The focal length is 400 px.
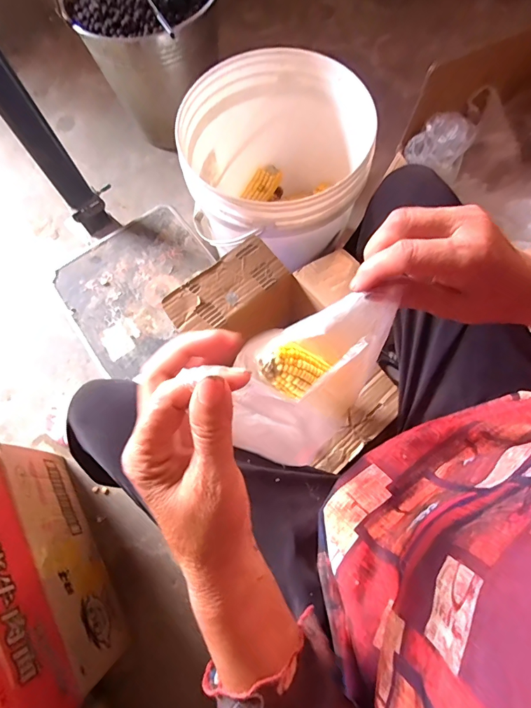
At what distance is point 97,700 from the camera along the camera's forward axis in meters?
0.598

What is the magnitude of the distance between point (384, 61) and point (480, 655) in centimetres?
154.2

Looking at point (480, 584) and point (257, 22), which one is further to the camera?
point (257, 22)

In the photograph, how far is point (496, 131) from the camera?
0.752m

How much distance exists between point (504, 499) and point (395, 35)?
56.70 inches

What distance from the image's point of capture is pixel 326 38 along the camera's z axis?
1.159 meters

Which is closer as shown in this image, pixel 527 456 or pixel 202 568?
pixel 202 568

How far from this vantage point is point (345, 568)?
1.084ft

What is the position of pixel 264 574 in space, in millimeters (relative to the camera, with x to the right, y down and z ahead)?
(-1, 135, 243)

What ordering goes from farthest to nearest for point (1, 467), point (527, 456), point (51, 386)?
1. point (51, 386)
2. point (1, 467)
3. point (527, 456)

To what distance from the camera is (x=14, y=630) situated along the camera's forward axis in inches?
18.50

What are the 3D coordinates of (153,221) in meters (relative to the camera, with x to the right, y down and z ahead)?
(-0.246, -0.289, 0.869)

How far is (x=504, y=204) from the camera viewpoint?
772mm

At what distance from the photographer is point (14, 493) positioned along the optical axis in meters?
0.605

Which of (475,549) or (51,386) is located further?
(51,386)

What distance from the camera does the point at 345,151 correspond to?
76.3 cm

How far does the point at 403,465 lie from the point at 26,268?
97.3cm

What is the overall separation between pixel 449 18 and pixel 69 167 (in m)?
1.143

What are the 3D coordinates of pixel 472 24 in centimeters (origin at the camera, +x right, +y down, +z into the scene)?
(58.8, -93.5, 112.9)

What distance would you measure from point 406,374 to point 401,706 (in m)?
0.304

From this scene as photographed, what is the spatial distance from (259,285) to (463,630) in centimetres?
45.1

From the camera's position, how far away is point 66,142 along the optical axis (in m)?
1.101

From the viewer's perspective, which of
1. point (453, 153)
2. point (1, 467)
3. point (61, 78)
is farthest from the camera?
point (61, 78)
